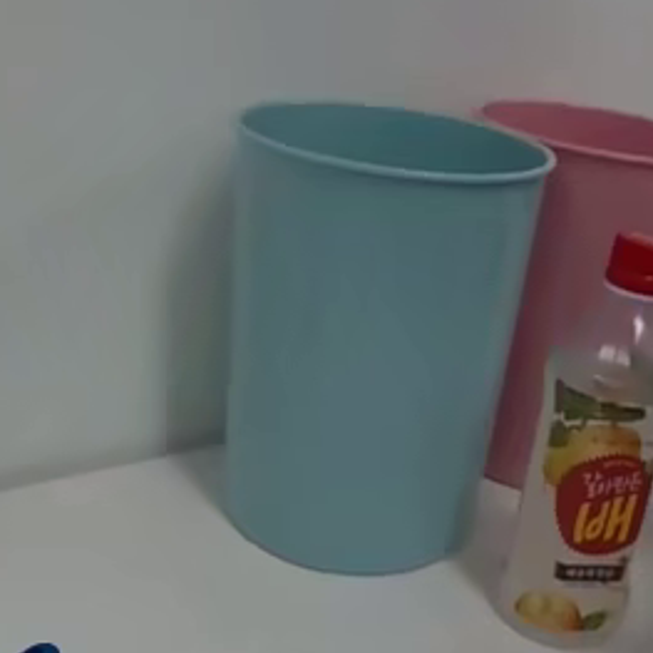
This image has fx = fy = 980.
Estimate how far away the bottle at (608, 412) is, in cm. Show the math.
Physical size ~ 19.4 cm
Edges: (551, 644), (652, 240)
Size in pixels = sqrt((652 - 551)**2 + (644 - 240)**2) = 416 px
Distance from the camera = focal length * physical size / size in pixels = 980 * 19.4 / 416 = 45.7 cm
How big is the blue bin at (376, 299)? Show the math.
Physical size ~ 26.0 cm
Edges: (353, 573), (399, 111)
Size in pixels = sqrt((399 - 353)**2 + (573 - 111)**2) = 464 px
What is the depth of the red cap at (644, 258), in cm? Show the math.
Physical size ~ 2.4 cm
Edges: (637, 294), (648, 238)
Size in pixels = sqrt((648 - 637)**2 + (294 - 238)**2) = 57 px
Distance from the camera = focal length * physical size / size in pixels = 980 * 2.4 / 57 = 41.3 cm
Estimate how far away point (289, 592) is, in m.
0.470
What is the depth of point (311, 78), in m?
0.547
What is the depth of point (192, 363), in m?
0.574
